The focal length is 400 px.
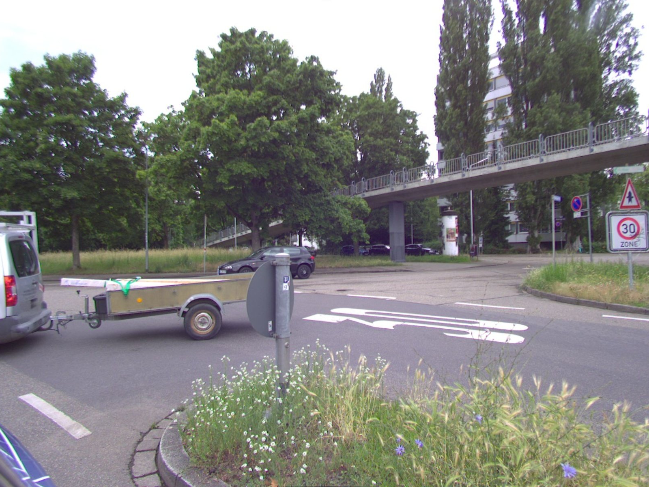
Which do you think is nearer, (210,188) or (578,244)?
(210,188)

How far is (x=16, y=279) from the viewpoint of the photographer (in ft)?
18.7

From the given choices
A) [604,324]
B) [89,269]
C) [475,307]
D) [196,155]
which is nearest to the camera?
[604,324]

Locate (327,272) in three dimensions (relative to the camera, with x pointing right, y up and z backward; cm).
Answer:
(20, -160, -2272)

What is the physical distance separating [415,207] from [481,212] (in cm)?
1141

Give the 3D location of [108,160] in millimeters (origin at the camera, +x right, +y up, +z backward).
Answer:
(-11209, 4185, -21198)

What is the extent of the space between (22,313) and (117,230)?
802 inches

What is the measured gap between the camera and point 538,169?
841 inches

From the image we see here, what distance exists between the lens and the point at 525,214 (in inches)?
1708

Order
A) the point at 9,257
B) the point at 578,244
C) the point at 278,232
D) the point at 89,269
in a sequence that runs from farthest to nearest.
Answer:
the point at 578,244 → the point at 278,232 → the point at 89,269 → the point at 9,257

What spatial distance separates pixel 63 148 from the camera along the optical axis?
2096cm

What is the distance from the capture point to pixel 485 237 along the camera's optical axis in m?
52.3

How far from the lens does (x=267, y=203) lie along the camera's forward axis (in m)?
25.9

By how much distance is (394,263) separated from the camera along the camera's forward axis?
29574 mm

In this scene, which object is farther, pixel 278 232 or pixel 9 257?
pixel 278 232

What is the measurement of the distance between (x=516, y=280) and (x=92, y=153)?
26.4 metres

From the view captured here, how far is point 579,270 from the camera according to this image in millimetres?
12909

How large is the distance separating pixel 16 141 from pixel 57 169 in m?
2.66

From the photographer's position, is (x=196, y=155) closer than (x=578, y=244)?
Yes

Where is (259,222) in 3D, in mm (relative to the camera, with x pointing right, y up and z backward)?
(-4024, 1295, -25153)

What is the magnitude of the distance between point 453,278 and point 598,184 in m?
34.5

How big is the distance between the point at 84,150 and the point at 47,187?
297 centimetres

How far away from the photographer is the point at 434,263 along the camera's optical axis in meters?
29.7
